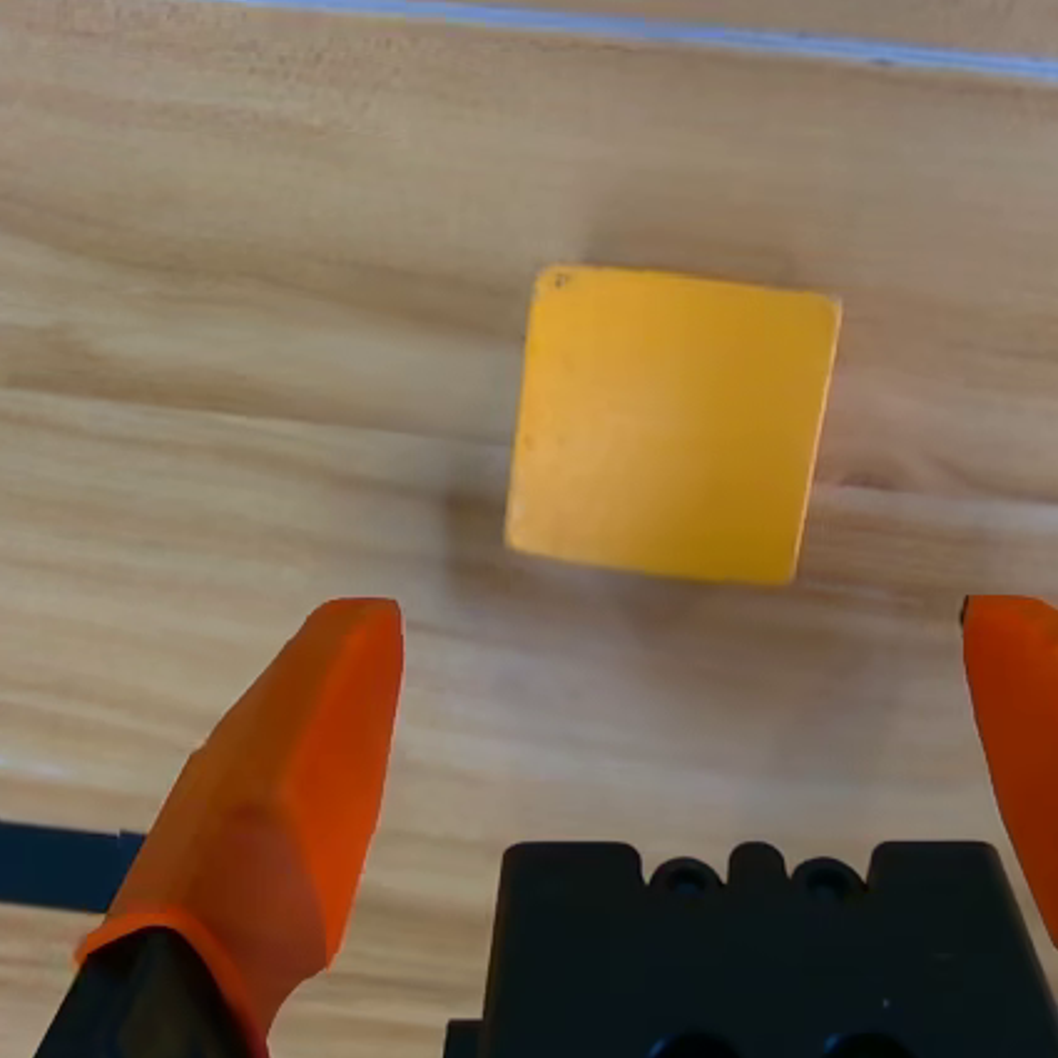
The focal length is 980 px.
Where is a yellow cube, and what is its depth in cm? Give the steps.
Pixel: (670, 424)
Edges: (517, 403), (818, 446)
Apparent size = √((818 − 517)² + (446 − 403)²) = 304 px
True size ≈ 3.9 cm
Distance = focal length × true size / apparent size = 980 × 3.9 / 304 = 12.6 cm
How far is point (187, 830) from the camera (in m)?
0.093
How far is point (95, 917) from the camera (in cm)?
20.1
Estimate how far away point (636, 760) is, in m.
0.183
